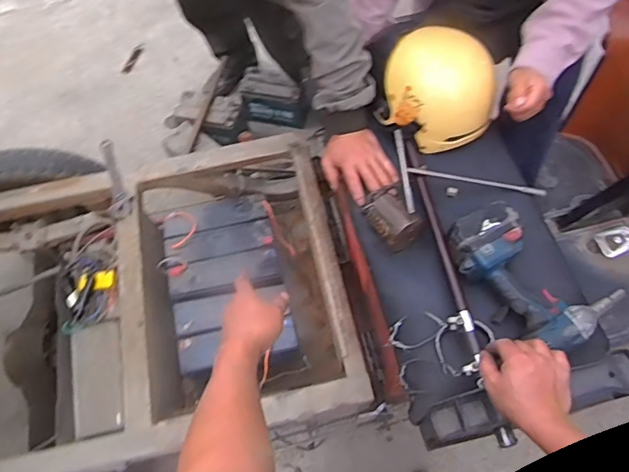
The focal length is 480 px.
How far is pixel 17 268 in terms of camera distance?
1.517 meters

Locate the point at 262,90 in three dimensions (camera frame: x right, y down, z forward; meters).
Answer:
(-0.168, -0.471, 1.570)

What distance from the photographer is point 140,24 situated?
184.5 centimetres

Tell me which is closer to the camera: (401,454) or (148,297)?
(148,297)

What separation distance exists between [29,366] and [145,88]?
1051 mm

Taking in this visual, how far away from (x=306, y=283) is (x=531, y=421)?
0.725 m

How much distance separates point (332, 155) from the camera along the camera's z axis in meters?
0.918

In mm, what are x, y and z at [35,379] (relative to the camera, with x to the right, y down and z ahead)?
(-658, 339, 1143)

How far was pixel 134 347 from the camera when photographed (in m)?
0.968

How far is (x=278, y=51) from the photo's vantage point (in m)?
1.319

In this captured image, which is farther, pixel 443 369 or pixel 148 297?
pixel 148 297

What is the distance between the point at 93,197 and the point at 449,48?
2.868 feet

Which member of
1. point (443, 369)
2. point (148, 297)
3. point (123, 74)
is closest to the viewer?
point (443, 369)

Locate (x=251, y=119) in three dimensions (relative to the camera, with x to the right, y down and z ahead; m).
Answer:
(-0.214, -0.394, 1.635)

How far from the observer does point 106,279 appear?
1.031 metres

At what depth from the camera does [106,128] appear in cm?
176.7

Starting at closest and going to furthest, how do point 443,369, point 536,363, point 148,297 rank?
point 536,363 < point 443,369 < point 148,297

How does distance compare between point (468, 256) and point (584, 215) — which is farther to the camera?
point (584, 215)

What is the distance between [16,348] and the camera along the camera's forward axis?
1146 millimetres

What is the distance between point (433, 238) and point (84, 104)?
1.481 metres

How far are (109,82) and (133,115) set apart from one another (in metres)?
0.142

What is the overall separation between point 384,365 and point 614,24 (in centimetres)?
90.3

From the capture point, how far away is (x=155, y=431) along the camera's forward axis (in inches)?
35.58
